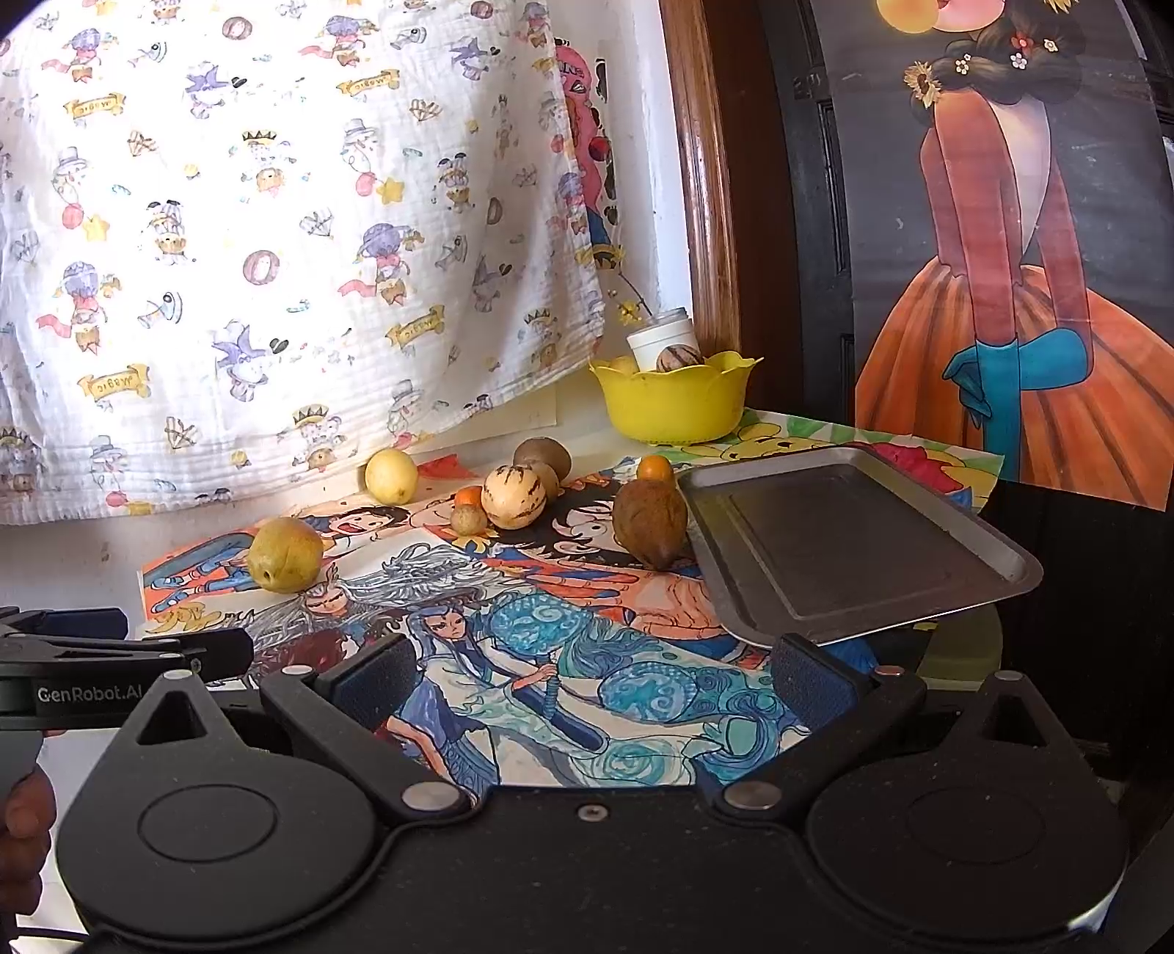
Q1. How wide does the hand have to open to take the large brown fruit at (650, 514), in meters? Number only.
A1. 0.049

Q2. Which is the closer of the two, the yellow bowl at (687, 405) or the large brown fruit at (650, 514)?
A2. large brown fruit

